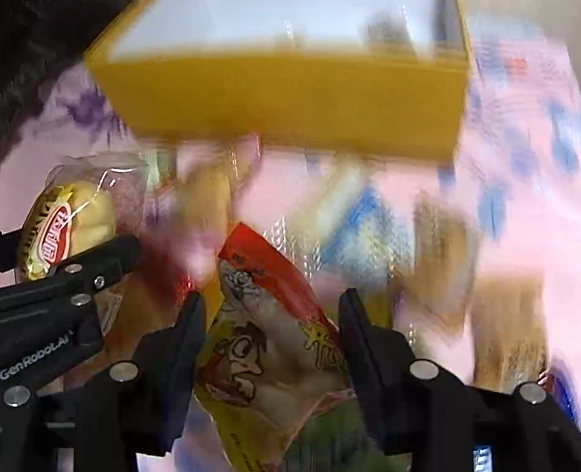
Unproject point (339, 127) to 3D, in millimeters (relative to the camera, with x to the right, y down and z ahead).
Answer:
(38, -83, 278)

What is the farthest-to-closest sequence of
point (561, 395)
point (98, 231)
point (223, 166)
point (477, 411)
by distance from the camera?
point (223, 166) → point (561, 395) → point (98, 231) → point (477, 411)

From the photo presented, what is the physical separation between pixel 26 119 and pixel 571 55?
2.805 ft

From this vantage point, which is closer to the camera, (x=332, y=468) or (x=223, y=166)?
(x=332, y=468)

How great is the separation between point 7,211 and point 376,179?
0.442 meters

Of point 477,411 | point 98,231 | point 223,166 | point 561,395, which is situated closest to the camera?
point 477,411

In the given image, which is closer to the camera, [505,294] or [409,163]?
[505,294]

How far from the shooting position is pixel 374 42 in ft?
1.260

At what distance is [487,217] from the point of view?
0.267 m

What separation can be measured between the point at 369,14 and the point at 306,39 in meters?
0.085

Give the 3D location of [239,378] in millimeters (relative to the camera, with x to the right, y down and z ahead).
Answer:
(-15, 44, 108)

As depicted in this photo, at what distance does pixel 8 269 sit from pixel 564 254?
1.203ft

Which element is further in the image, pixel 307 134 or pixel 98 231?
pixel 307 134

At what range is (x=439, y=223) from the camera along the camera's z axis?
0.777 feet

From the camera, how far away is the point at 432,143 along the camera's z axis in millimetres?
266

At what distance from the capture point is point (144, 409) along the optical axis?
0.225ft

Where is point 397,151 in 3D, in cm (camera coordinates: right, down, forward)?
(8.6, -6.6, 28.7)

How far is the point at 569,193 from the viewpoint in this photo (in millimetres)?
256

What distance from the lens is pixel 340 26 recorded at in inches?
16.06

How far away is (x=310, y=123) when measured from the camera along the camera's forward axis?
28.3 centimetres

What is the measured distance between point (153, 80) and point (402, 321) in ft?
0.876

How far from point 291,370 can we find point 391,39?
38.7cm

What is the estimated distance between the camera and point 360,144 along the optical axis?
291 millimetres
